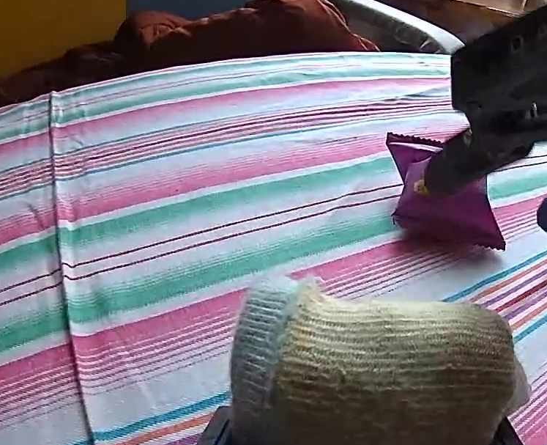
[request] Find the distance between the rolled cream knit sock seen at (372, 392) and the camera. (Unit: cm) Reply in plain English.
[reply] It's roughly 8.7 cm from the lens.
[request] How far apart are point (307, 421) and the rust-brown cloth seen at (244, 22) in real space, point to point? (Unit: cm) Reply in plain English.
[reply] It's about 46.5 cm.
[request] the packet seen at (445, 209) vs the rust-brown cloth seen at (244, 22), which is further away
Reply in plain English.
[reply] The rust-brown cloth is farther.
[request] does point (99, 7) sit closer to the lens than point (307, 421) does
[reply] No.
[request] How far from point (233, 171) is the packet seen at (445, 209)? (Unit: cm) Reply in plain English.
[reply] Best guess: 11.1 cm.
